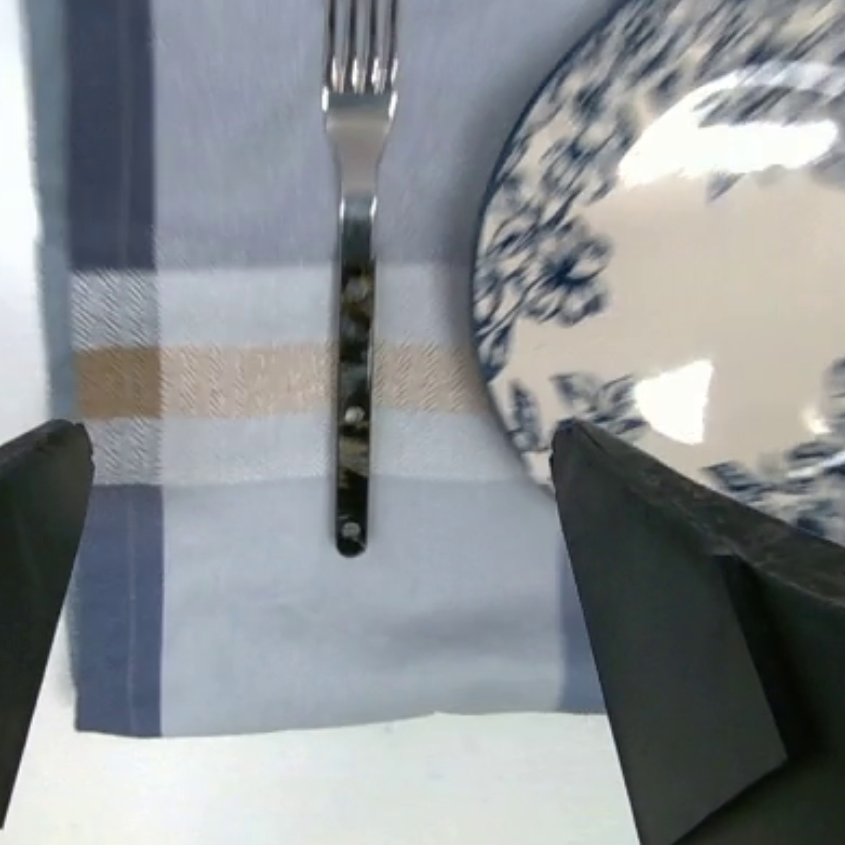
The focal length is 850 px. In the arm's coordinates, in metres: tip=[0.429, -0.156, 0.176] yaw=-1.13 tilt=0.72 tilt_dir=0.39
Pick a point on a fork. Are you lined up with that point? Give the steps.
Fork: pixel (353, 353)
Where the gripper would land if lowered vertically: (321, 313)
Error right in the image ≈ 0.011 m
Error up in the image ≈ -0.014 m
Image right, in the arm's axes = (cos(yaw), sin(yaw)) = (cos(-1.13), sin(-1.13)) = (0.427, -0.904)
Image up, in the arm's axes = (-sin(yaw), cos(yaw)) = (0.904, 0.427)
Move = error right × image right + error up × image up = 0.011 × (0.427, -0.904) + (-0.014) × (0.904, 0.427) = (-0.008, -0.016) m
Goal = tip + move = (0.429, -0.156) + (-0.008, -0.016) = (0.421, -0.172) m
Distance to move = √((-0.008)² + (-0.016)²) = 0.018 m
Lined up (within 0.02 m)? 0.018 < 0.02, so yes
